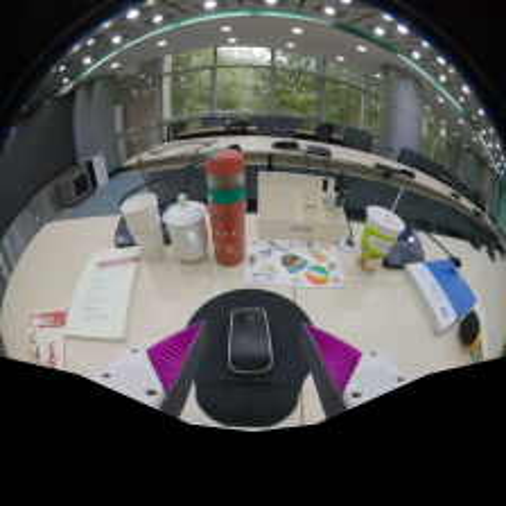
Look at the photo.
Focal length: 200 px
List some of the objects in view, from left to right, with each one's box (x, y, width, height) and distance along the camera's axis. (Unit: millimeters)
white paper cup: [120, 192, 40, 43], 321 mm
white paper cup: [131, 219, 34, 45], 369 mm
white lidded mug: [163, 194, 45, 68], 340 mm
black mouse pad: [187, 289, 125, 138], 204 mm
red thermos bottle: [206, 149, 40, 118], 282 mm
sticker sheet: [244, 237, 104, 50], 423 mm
beige storage box: [258, 172, 90, 70], 492 mm
green drink cup: [355, 206, 49, 67], 308 mm
black microphone: [375, 163, 41, 15], 1263 mm

